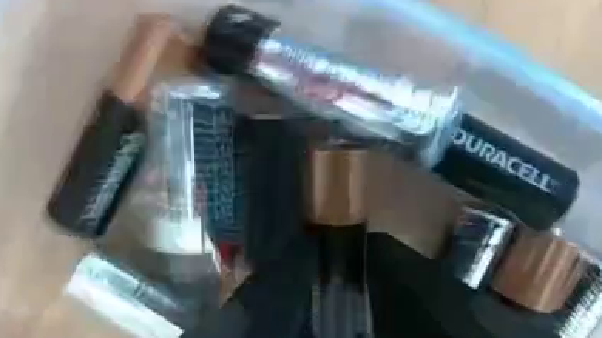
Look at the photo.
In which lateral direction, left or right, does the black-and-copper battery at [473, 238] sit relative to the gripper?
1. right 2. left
1

